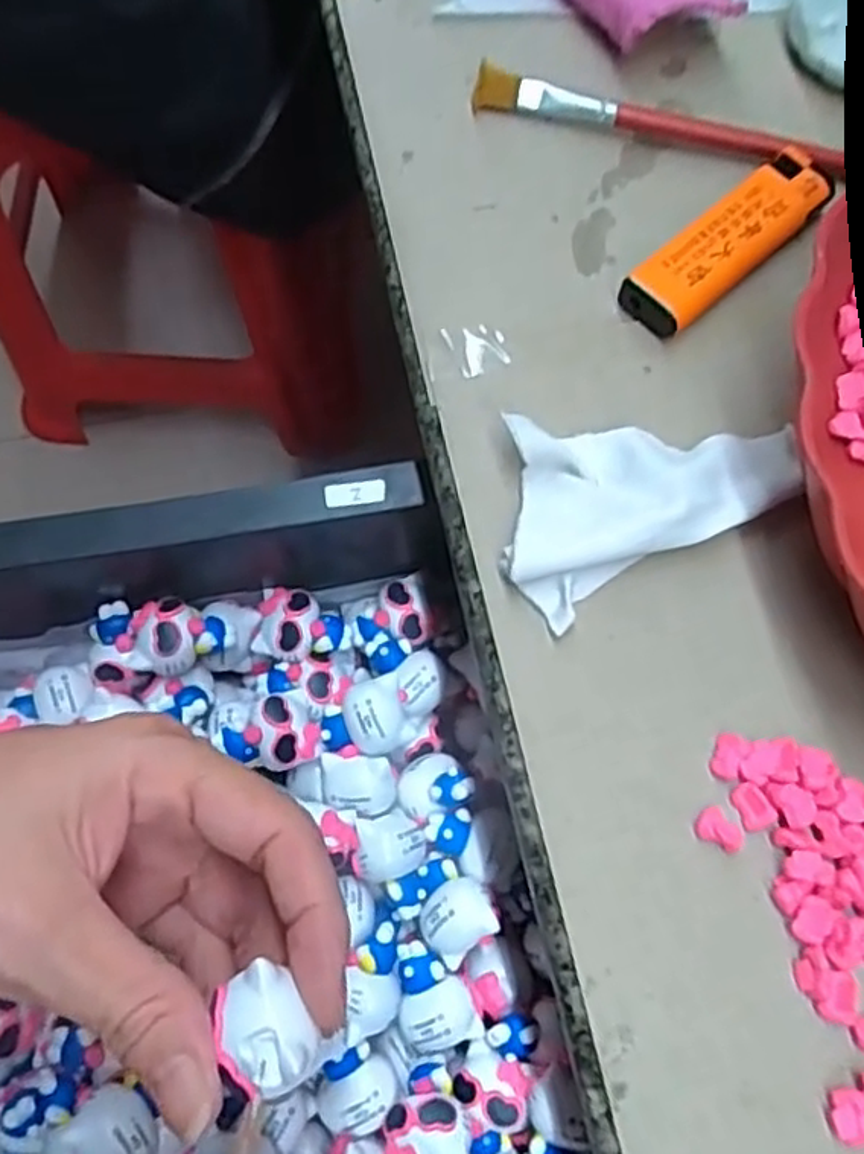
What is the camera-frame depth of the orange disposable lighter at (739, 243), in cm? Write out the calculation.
Edges: (634, 320), (816, 167)
True size parallel to the image plane ≈ 7.6 cm
Apparent size = √((816 - 634)² + (320 - 167)²) = 238 px
Focal length ≈ 900 px
Distance from the camera = focal length × true size / apparent size = 900 × 7.6 / 238 = 28.7 cm
